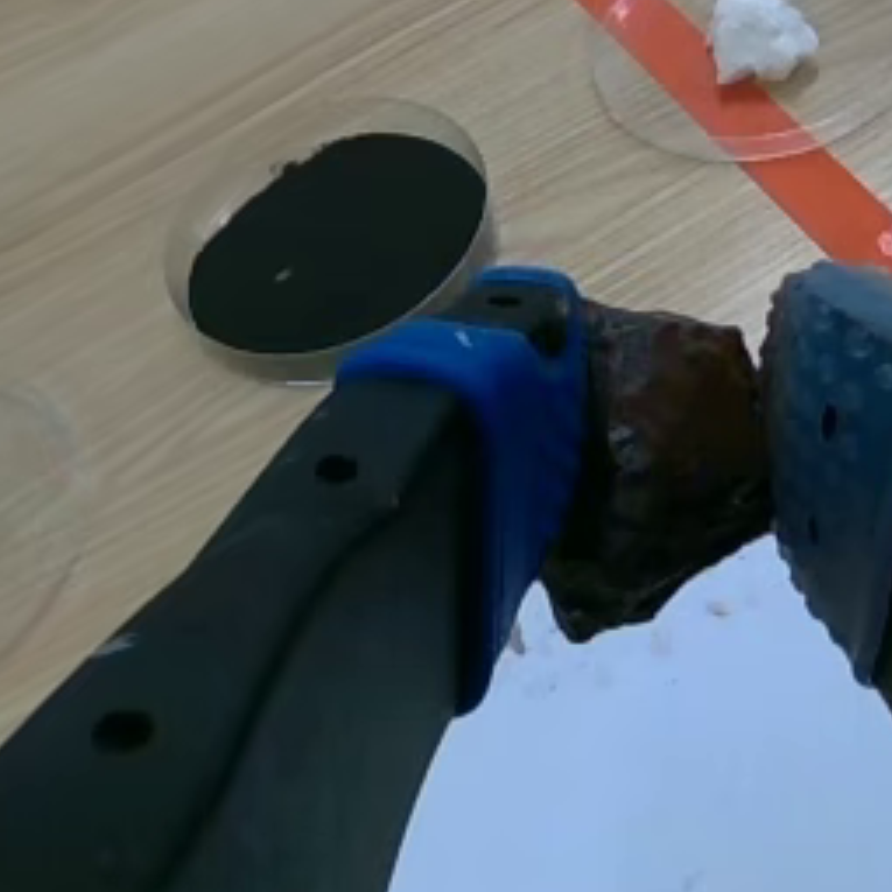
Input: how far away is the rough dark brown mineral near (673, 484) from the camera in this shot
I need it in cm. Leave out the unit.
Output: 14.2
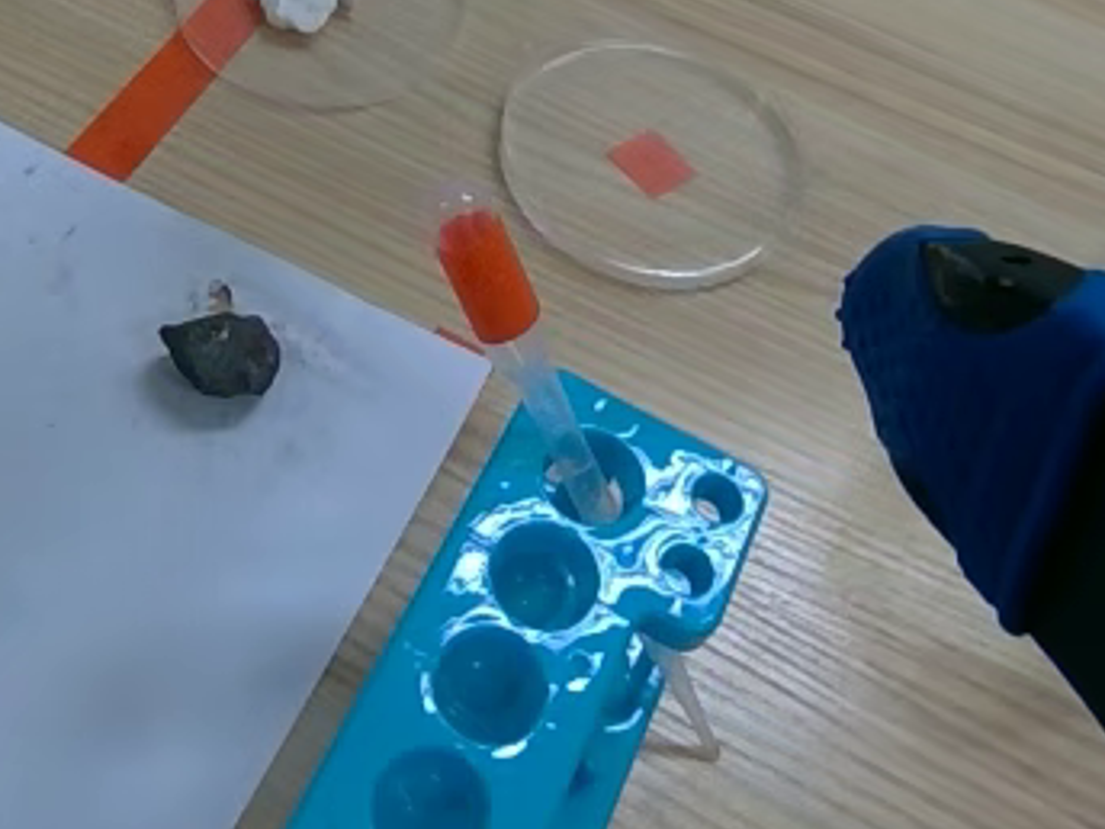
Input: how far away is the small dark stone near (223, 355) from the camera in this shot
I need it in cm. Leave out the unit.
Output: 30.6
